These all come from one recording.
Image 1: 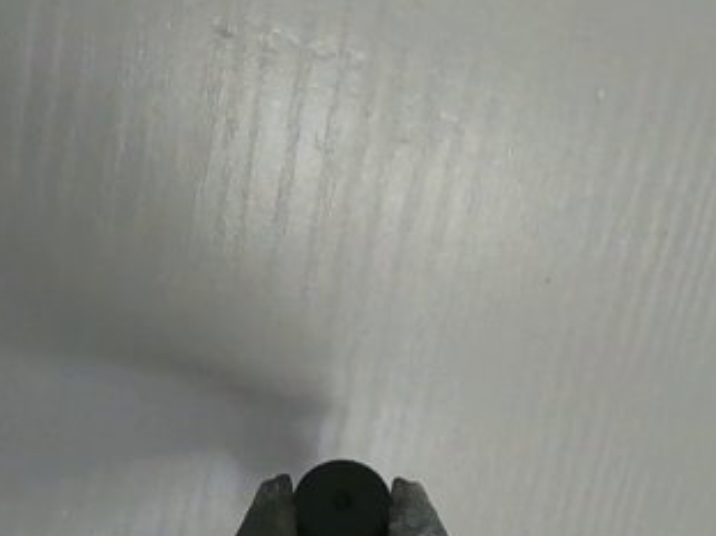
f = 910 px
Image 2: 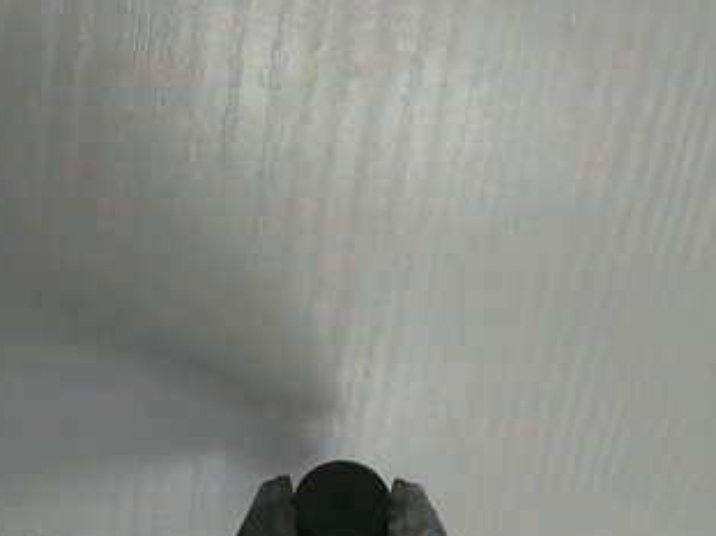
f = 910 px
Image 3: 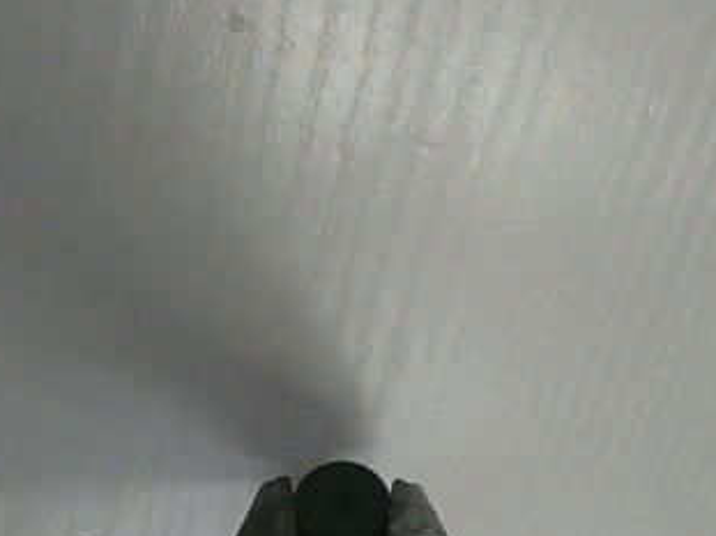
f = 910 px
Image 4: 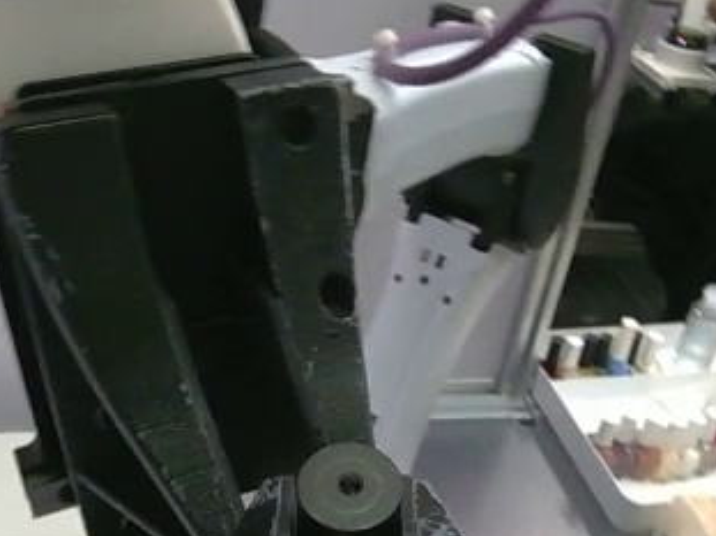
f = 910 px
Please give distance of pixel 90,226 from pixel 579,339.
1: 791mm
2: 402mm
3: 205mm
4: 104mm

1

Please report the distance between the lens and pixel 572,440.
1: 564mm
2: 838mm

2

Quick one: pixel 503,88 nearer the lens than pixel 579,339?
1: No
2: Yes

2

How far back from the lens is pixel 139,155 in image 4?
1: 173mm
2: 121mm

1

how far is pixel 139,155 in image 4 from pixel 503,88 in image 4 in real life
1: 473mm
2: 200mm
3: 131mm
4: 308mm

4

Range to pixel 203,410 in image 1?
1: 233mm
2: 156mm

2

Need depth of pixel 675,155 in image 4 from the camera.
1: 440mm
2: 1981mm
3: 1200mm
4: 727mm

2

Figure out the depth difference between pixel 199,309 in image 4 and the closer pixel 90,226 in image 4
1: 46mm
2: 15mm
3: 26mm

3

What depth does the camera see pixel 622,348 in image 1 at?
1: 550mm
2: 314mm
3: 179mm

3

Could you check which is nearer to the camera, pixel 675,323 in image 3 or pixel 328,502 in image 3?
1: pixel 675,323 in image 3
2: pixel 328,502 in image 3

2

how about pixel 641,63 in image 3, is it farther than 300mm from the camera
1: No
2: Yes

1

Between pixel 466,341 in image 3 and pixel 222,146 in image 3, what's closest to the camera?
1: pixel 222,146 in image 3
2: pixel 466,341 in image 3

1

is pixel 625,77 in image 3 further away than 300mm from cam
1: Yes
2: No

2

